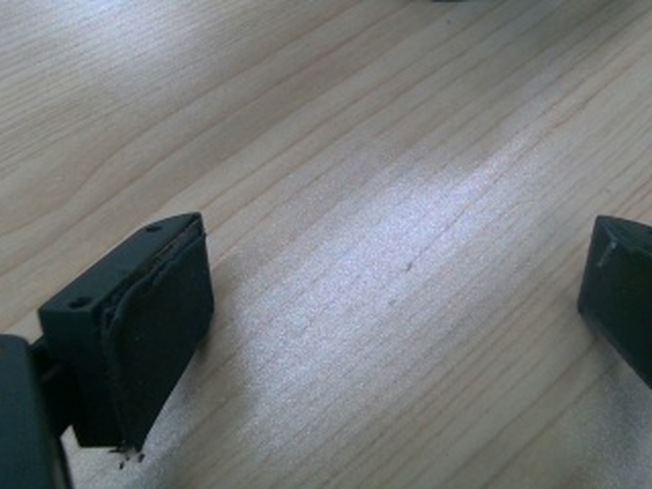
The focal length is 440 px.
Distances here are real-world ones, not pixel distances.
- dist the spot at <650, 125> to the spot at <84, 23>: 17.2 cm
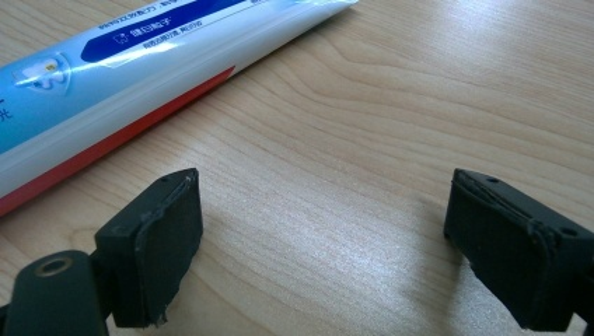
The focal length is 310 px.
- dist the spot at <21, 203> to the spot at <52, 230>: 1.2 cm
